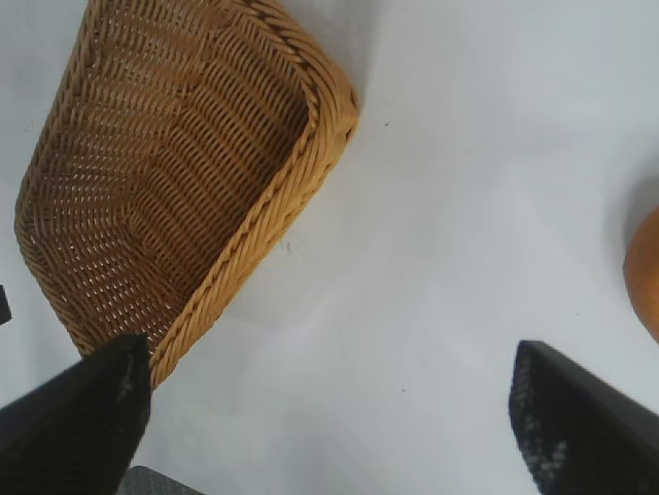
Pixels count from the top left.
the point at x=372, y=241 camera range: 0.343 m.
more remote of the point at x=207, y=176 and the point at x=640, y=126: The point at x=207, y=176.
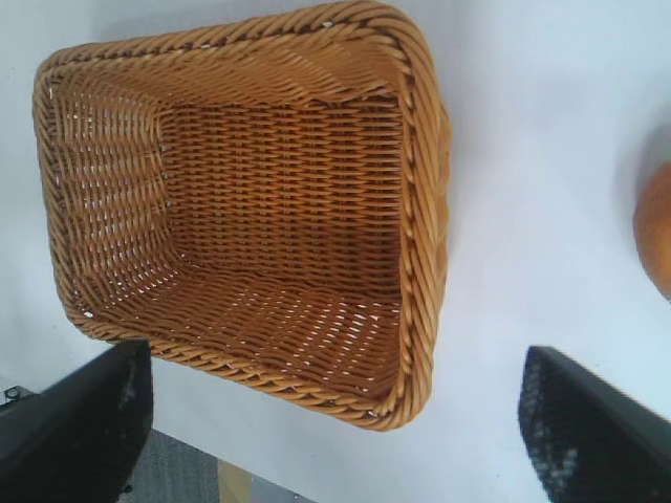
the point at x=310, y=157 camera range: 0.348 m.
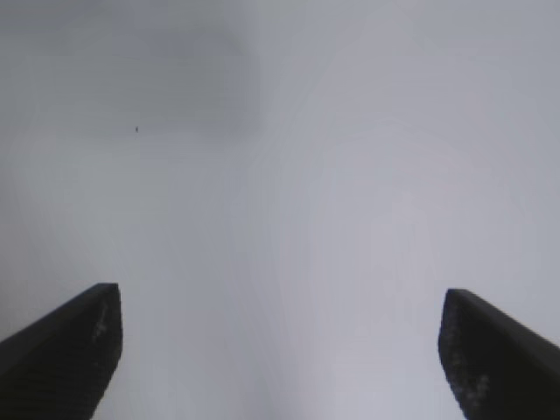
the point at x=307, y=127 camera range: 0.279 m.
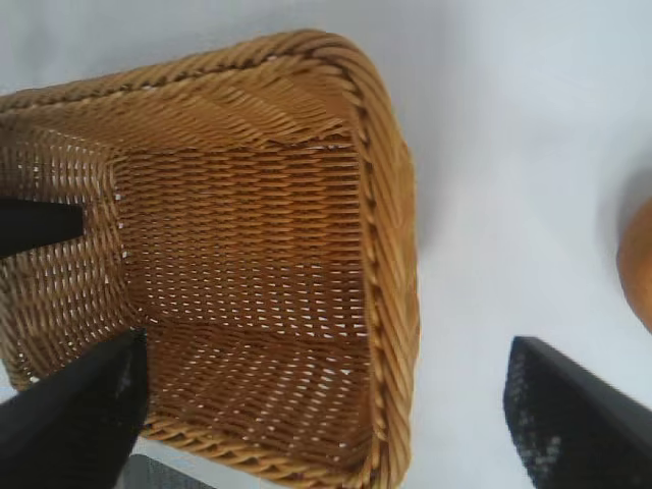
the point at x=482, y=181 camera range: 0.291 m.
